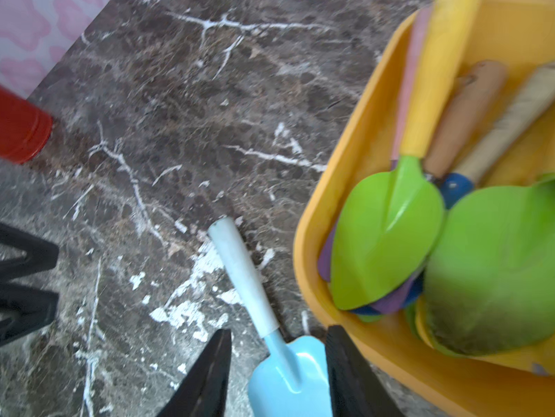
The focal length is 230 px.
**Question:** Tell me the along-axis distance from the gripper's tips to the plain wooden handle @ 499,141. Use cm. A rough figure will do.
**Answer:** 10

**Question:** Is the plain wooden handle @ 499,141 rightward of where the gripper currently is?
**Answer:** yes

**Question:** Tell me the sideways distance I'd have to cover to line up with the shovel @ 289,385. Use cm. A rough figure will do. Count right as positive.
**Answer:** 1

